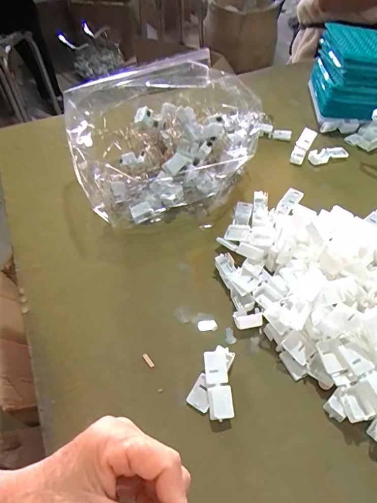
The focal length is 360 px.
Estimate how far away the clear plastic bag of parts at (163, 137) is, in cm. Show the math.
Edges: (72, 164), (264, 114)
True size: about 25.1 cm
Apparent size = sqrt((264 - 72)^2 + (164 - 114)^2) = 198 px
Distance = focal length * true size / apparent size = 360 * 25.1 / 198 = 45.6 cm
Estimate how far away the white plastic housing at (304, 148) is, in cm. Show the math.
Edges: (311, 129), (292, 164)
True size: about 5.7 cm
Apparent size = sqrt((311 - 292)^2 + (164 - 129)^2) = 40 px
Distance = focal length * true size / apparent size = 360 * 5.7 / 40 = 51.3 cm
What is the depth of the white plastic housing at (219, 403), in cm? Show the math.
Edges: (217, 385), (221, 421)
True size: about 3.0 cm
Apparent size = sqrt((221 - 217)^2 + (421 - 385)^2) = 36 px
Distance = focal length * true size / apparent size = 360 * 3.0 / 36 = 30.0 cm
